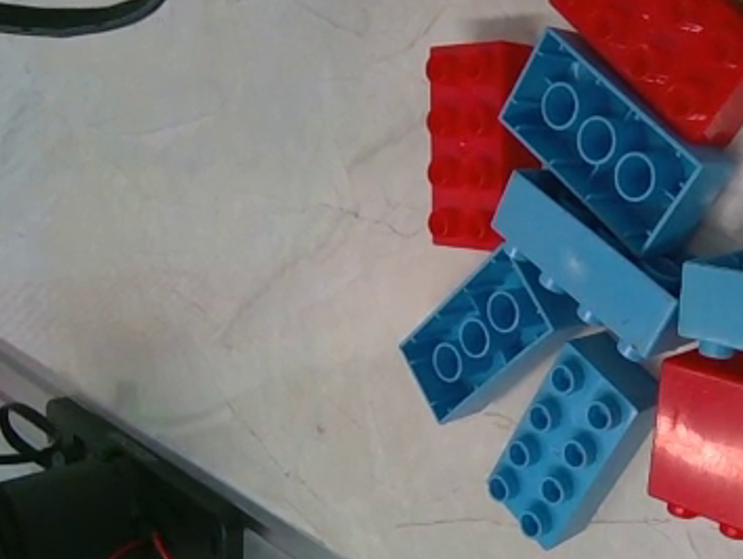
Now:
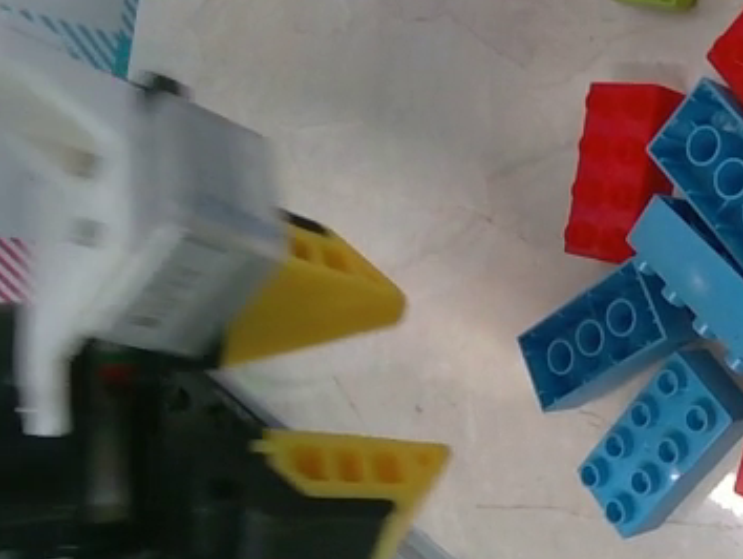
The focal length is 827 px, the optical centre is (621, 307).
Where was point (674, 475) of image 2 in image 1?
[587, 479]
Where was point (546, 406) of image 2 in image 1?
[442, 418]
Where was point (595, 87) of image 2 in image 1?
[434, 51]
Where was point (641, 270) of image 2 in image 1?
[513, 256]
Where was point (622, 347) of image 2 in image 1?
[510, 344]
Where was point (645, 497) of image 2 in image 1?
[560, 504]
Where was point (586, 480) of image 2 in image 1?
[496, 494]
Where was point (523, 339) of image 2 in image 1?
[405, 347]
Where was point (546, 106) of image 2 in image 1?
[394, 79]
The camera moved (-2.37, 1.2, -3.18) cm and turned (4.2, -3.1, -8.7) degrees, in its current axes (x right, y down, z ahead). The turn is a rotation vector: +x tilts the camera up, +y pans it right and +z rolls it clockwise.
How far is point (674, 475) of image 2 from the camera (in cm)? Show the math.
Match in image 1: (587, 479)
Lens distortion: small
With the camera's turn undone = (587, 479) rotated by (-4.2, 3.1, 8.7) degrees = (601, 539)
Disparity in x = 601 - 674 = -73 px
Pixels from centre = 601 - 621 = -20 px
Depth = (focal length * move right - pixels from centre * move ahead) / disparity = (827 * (-2.37) - (-20) * (-3.18)) / (-73) = (-1959.99 - 63.6) / (-73) = -2023.59 / (-73) = 27.7 cm
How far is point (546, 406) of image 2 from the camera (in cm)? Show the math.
Match in image 1: (442, 418)
Lens distortion: small
With the camera's turn undone = (442, 418) rotated by (-4.2, 3.1, 8.7) degrees = (467, 454)
Disparity in x = 467 - 546 = -79 px
Pixels from centre = 467 - 621 = -154 px
Depth = (focal length * move right - pixels from centre * move ahead) / disparity = (827 * (-2.37) - (-154) * (-3.18)) / (-79) = (-1959.99 - 489.72) / (-79) = -2449.71 / (-79) = 31.0 cm
